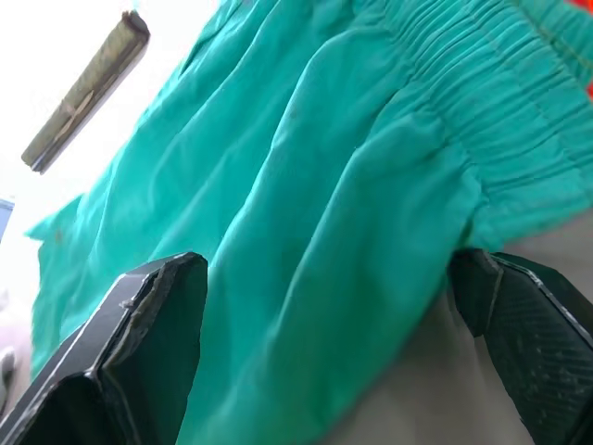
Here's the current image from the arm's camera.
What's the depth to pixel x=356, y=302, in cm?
9.5 cm

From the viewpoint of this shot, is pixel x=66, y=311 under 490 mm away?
Yes

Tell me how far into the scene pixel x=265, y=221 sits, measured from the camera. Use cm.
11.0 cm

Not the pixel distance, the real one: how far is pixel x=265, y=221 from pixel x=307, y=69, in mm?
55 mm

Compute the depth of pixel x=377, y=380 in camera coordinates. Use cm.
9.2 cm

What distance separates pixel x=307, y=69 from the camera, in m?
0.123 m

